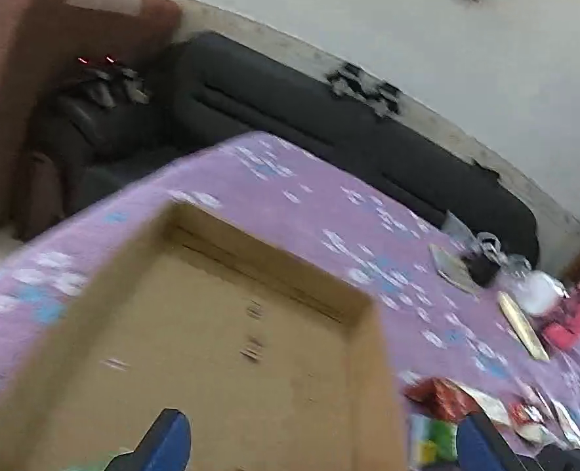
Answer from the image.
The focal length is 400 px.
point [523, 222] camera range ... 164 centimeters.
distance point [523, 222] to point [274, 200] ... 155 centimeters.
estimated depth of point [231, 105] ... 159 centimeters.
point [236, 461] z distance from camera ... 20 centimeters.
point [270, 147] distance from lens ... 74 centimeters.
point [499, 179]–point [231, 105] distance ... 125 centimeters.
viewer distance to point [499, 179] ... 172 centimeters.
depth to point [22, 185] ... 121 centimeters.
